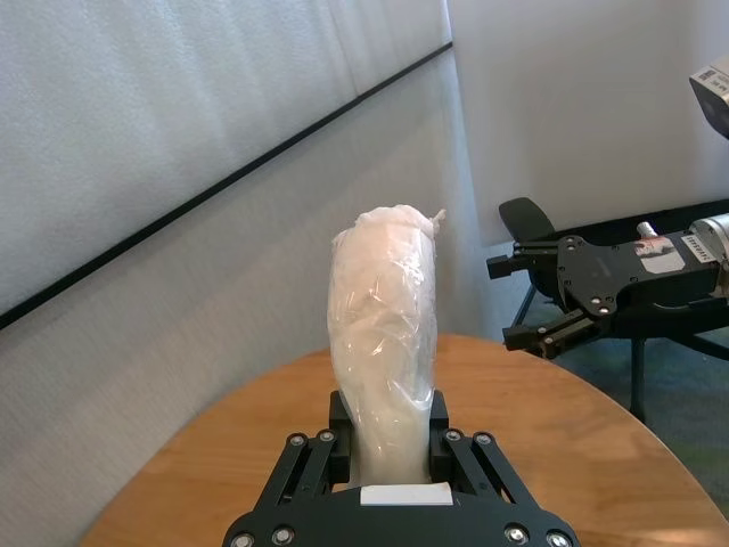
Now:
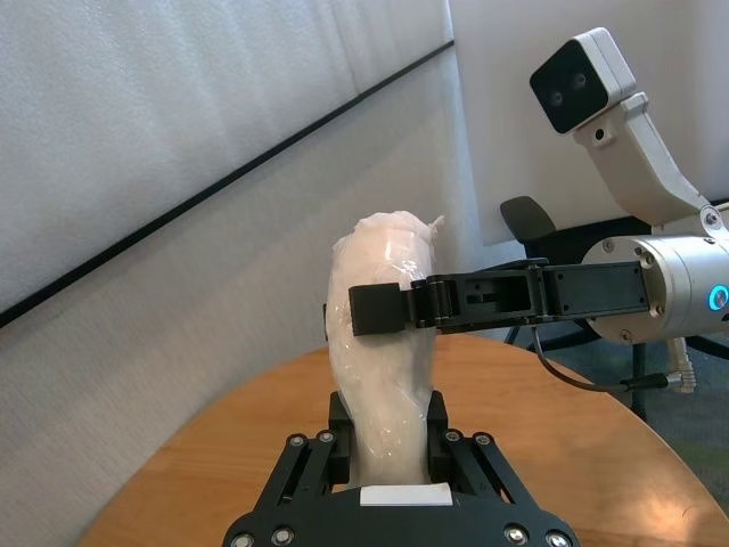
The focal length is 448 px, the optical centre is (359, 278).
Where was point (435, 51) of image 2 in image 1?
[433, 53]
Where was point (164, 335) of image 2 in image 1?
[163, 337]
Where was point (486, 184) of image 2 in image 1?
[485, 185]
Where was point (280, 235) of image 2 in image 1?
[279, 237]
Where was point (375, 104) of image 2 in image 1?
[374, 106]
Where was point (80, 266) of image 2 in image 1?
[79, 268]
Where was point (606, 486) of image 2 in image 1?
[605, 487]
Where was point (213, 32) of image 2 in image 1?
[212, 34]
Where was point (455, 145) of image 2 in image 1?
[453, 146]
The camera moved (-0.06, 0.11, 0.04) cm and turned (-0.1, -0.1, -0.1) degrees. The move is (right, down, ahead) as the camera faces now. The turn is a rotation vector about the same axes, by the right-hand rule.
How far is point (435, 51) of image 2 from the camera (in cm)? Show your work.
In image 1: (433, 53)
Lens distortion: small
With the camera's turn undone = (433, 53) rotated by (0.1, 0.1, 0.1) degrees = (434, 52)
Disparity in x = 434 - 435 = -1 px, too small to triangulate
Estimated depth ≈ 102.6 cm
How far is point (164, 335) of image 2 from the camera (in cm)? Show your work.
In image 1: (163, 337)
Lens distortion: small
With the camera's turn undone = (163, 337) rotated by (0.1, 0.1, 0.1) degrees = (164, 336)
Disparity in y = 336 - 335 = 1 px, too small to triangulate
Estimated depth ≈ 56.2 cm
